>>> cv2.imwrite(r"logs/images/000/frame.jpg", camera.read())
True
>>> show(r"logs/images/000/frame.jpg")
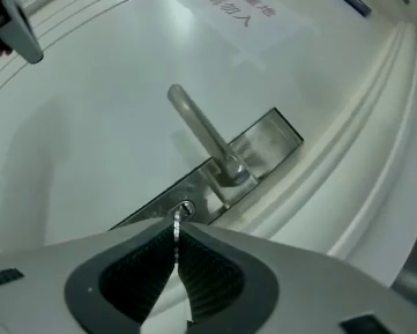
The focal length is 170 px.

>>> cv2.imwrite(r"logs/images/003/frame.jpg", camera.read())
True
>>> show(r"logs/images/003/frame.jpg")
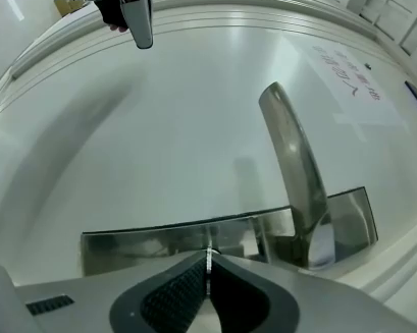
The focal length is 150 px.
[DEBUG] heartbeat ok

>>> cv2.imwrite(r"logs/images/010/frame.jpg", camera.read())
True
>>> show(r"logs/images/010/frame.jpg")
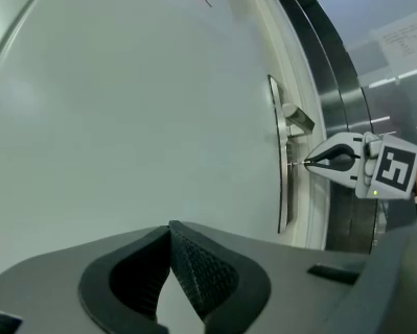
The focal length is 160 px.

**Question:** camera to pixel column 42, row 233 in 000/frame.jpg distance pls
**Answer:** 0.202m

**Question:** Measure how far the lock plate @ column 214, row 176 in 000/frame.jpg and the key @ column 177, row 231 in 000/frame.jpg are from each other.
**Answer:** 0.133m

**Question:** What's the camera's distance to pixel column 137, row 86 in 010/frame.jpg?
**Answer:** 0.133m

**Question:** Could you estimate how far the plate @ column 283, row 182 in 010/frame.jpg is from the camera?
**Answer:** 0.315m

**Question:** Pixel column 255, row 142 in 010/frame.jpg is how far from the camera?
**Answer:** 0.261m

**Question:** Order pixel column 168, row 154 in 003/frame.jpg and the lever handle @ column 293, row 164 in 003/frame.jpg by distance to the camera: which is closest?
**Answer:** The lever handle @ column 293, row 164 in 003/frame.jpg

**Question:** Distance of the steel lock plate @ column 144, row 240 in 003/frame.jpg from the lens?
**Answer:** 0.125m

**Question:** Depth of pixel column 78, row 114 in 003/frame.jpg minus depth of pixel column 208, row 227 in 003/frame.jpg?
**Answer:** 0.079m

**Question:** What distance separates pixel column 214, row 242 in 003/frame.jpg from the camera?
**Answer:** 0.123m

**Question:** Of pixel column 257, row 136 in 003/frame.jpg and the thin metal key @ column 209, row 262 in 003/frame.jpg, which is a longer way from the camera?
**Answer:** Pixel column 257, row 136 in 003/frame.jpg

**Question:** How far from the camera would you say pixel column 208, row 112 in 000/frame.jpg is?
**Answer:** 0.252m

